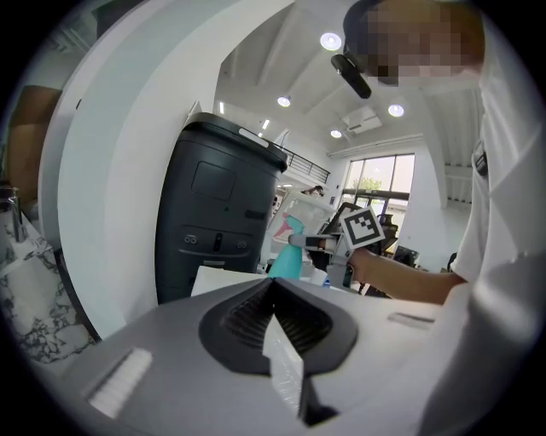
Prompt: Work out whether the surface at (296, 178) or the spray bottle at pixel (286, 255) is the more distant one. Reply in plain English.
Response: The surface at (296, 178) sits farther back.

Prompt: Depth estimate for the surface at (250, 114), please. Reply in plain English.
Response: 4.66 m or so.

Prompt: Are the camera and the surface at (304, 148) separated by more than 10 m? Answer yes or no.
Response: no

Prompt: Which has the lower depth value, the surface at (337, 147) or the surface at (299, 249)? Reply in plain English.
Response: The surface at (299, 249).

